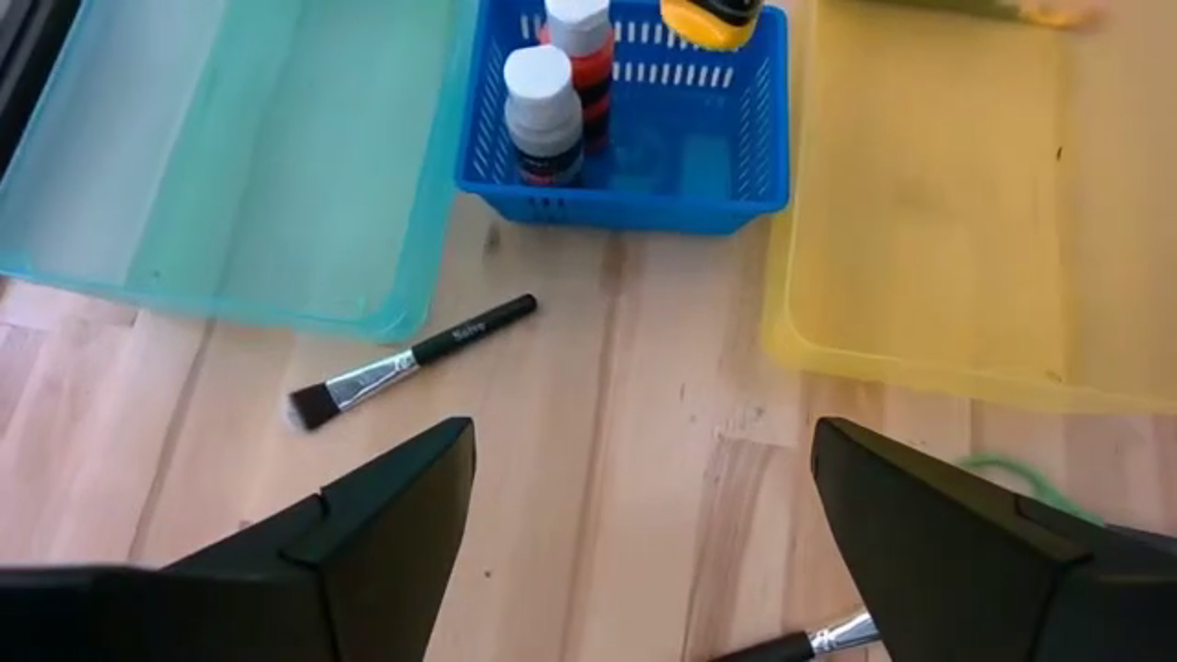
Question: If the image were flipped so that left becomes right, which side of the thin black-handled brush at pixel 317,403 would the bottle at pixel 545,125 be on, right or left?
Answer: Left

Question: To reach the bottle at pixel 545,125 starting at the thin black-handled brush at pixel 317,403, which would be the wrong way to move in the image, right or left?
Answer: Left

